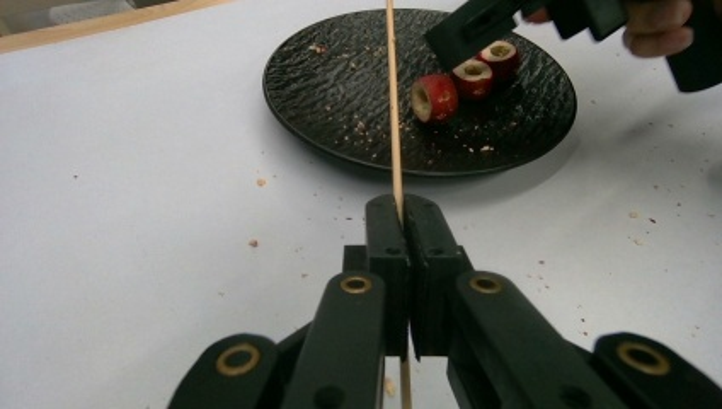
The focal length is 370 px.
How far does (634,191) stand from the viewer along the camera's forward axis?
211mm

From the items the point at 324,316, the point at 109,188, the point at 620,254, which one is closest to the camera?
the point at 324,316

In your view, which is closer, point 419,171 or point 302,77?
point 419,171

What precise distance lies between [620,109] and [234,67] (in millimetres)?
295

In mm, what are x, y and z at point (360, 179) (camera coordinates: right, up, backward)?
(0, 14, -214)

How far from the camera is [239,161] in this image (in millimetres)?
223

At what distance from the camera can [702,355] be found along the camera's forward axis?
0.492ft

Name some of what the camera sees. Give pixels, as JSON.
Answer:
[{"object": "thin wooden skewer", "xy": [392, 103]}]

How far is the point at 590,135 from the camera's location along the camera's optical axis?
245 millimetres

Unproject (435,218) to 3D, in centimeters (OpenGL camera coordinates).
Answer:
(1.9, -0.4, -9.2)

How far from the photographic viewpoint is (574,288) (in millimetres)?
169

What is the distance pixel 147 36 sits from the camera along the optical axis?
12.79 inches

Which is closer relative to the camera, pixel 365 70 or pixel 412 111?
pixel 412 111

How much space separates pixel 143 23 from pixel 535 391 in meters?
0.422

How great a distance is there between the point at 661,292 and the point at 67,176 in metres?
0.316

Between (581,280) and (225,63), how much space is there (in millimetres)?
289

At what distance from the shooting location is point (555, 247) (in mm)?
184

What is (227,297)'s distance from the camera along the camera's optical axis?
0.164 metres
